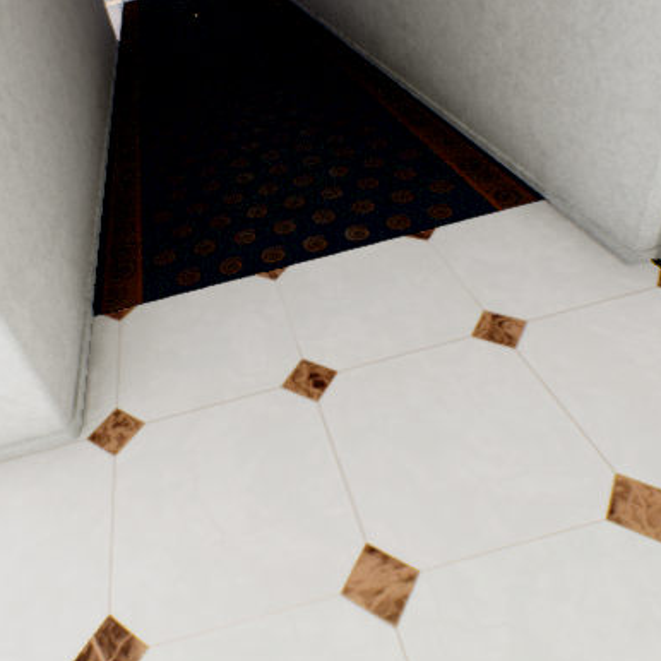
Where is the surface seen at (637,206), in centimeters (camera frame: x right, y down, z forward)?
(117, -50, 227)

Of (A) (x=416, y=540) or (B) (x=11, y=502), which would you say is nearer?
(A) (x=416, y=540)

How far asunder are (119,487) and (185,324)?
0.79 m

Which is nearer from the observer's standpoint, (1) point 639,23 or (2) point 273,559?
(2) point 273,559

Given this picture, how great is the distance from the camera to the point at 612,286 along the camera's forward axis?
2.33 m

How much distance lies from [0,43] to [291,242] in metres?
1.59

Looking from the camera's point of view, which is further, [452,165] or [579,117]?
[452,165]

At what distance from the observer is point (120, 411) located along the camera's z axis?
207 cm

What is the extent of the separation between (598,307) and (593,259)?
303 mm

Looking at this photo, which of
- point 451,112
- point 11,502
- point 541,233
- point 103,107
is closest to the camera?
point 11,502

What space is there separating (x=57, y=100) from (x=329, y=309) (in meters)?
1.97

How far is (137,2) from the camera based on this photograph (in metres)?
8.22

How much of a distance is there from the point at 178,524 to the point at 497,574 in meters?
0.91

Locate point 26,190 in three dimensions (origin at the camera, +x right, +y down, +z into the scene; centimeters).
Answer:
(-122, -56, 201)

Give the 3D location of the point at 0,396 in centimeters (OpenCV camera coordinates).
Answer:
(-113, 23, 177)

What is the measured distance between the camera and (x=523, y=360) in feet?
6.88

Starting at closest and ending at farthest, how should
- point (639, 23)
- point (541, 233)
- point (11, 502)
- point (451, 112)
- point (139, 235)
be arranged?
point (11, 502)
point (639, 23)
point (541, 233)
point (139, 235)
point (451, 112)

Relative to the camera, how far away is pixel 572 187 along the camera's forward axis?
260 cm

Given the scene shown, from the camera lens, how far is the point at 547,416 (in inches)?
75.7

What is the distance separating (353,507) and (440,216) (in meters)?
1.60

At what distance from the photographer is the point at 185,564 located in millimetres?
1648

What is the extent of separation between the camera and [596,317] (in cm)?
222

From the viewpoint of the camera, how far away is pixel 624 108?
7.08 feet
